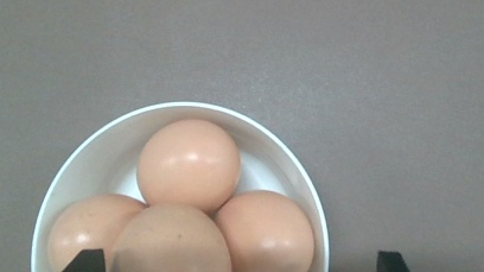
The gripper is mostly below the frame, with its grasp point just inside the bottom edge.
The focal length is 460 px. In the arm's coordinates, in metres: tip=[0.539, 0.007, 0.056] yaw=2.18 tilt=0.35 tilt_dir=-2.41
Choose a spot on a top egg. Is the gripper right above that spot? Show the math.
Top egg: at (188, 164)
Going straight down, the gripper lands at: (249, 261)
Offset right in the picture: about -0.024 m
Offset up in the picture: about 0.037 m
Picture right, in the arm's axes = (cos(yaw), sin(yaw)) = (cos(2.18), sin(2.18)) = (-0.572, 0.820)
Picture up, in the arm's axes = (-sin(yaw), cos(yaw)) = (-0.820, -0.572)
Move = offset right * picture right + offset up * picture up = -0.024 * (-0.572, 0.820) + 0.037 * (-0.820, -0.572) = (-0.017, -0.041) m
Target = tip + move = (0.539, 0.007) + (-0.017, -0.041) = (0.522, -0.034) m
Distance to move = sqrt((-0.017)^2 + (-0.041)^2) = 0.044 m
Lined up (within 0.02 m)? 0.044 >= 0.02, so no
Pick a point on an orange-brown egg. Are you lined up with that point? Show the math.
Orange-brown egg: at (267, 232)
Going straight down, the gripper lands at: (249, 261)
Offset right in the picture: about 0.007 m
Offset up in the picture: about 0.011 m
Picture right, in the arm's axes = (cos(yaw), sin(yaw)) = (cos(2.18), sin(2.18)) = (-0.572, 0.820)
Picture up, in the arm's axes = (-sin(yaw), cos(yaw)) = (-0.820, -0.572)
Move = offset right * picture right + offset up * picture up = 0.007 * (-0.572, 0.820) + 0.011 * (-0.820, -0.572) = (-0.013, -0.001) m
Target = tip + move = (0.539, 0.007) + (-0.013, -0.001) = (0.526, 0.006) m
Distance to move = sqrt((-0.013)^2 + (-0.001)^2) = 0.013 m
Lined up (within 0.02 m)? 0.013 < 0.02, so yes
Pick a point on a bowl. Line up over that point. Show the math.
Bowl: at (101, 166)
Going straight down, the gripper lands at: (249, 261)
Offset right in the picture: about -0.066 m
Offset up in the picture: about 0.039 m
Picture right, in the arm's axes = (cos(yaw), sin(yaw)) = (cos(2.18), sin(2.18)) = (-0.572, 0.820)
Picture up, in the arm's axes = (-sin(yaw), cos(yaw)) = (-0.820, -0.572)
Move = offset right * picture right + offset up * picture up = -0.066 * (-0.572, 0.820) + 0.039 * (-0.820, -0.572) = (0.006, -0.076) m
Target = tip + move = (0.539, 0.007) + (0.006, -0.076) = (0.545, -0.069) m
Distance to move = sqrt(0.006^2 + (-0.076)^2) = 0.076 m
Lined up to begin with (within 0.02 m)? 0.076 >= 0.02, so no
